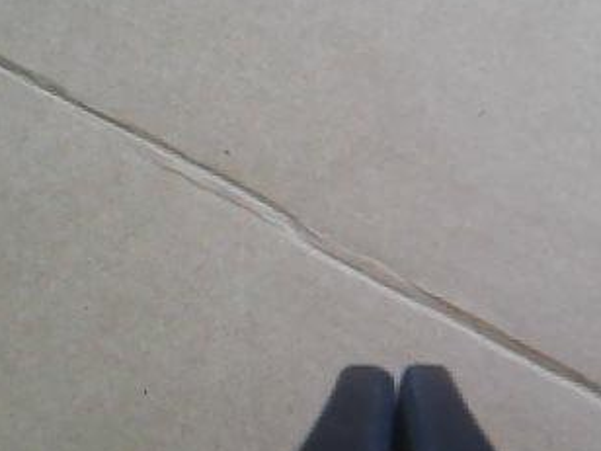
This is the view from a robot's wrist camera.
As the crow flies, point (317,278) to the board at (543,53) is 85 mm.
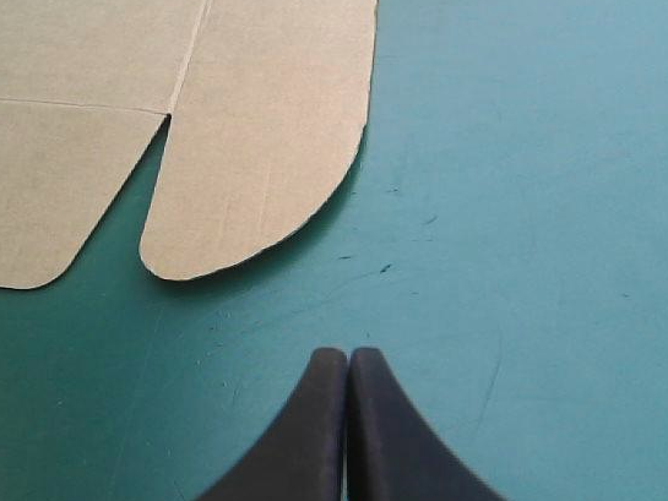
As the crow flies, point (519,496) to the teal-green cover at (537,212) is 116 mm.
